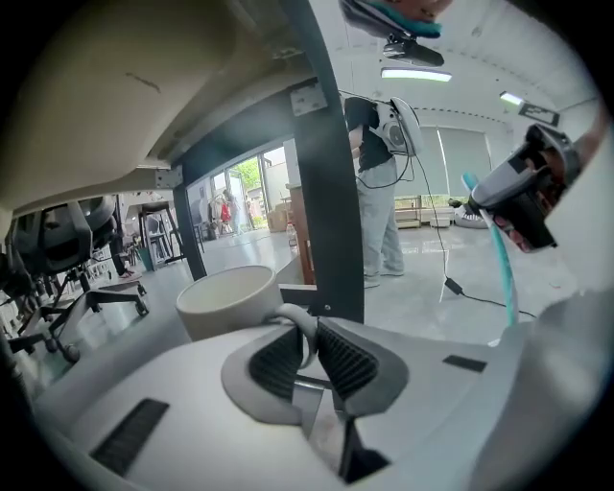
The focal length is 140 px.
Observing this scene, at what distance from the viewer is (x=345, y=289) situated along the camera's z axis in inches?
7.65

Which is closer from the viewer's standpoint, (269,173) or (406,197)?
(406,197)

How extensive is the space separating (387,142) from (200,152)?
0.988m

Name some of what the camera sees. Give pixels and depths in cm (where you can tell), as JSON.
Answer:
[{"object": "cup", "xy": [222, 299]}, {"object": "dark upright post", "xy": [330, 182], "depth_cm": 16.1}]

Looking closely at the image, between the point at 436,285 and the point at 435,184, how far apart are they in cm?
362.8

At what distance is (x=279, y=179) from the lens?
407.4 cm

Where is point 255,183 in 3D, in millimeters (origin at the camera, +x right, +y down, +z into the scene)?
(-1751, -2127, 4416)

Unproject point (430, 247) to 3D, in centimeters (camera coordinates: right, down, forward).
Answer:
(160.5, 0.2, 158.8)

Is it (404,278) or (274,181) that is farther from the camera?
(274,181)

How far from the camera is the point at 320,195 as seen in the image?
0.169m

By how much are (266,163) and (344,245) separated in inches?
195.46

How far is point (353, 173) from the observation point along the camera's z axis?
15.0 cm

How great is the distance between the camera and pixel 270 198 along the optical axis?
4287 mm

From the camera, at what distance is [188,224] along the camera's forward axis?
271 millimetres

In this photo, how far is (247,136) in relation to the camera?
173mm

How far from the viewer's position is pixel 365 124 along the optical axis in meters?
0.711

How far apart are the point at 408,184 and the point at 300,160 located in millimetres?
4083

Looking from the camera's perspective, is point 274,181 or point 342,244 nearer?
point 342,244
